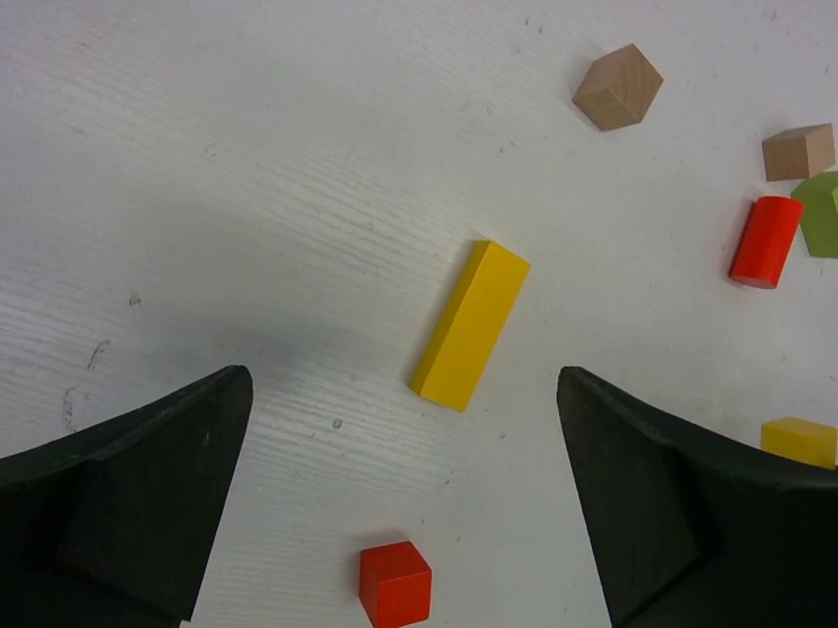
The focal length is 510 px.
Question: Report the 3D vector pointing from the gripper's fingertips to the red cylinder. Axes: x right, y down, z forward. Units: centimetres.
Answer: 20.6, -8.2, 13.9

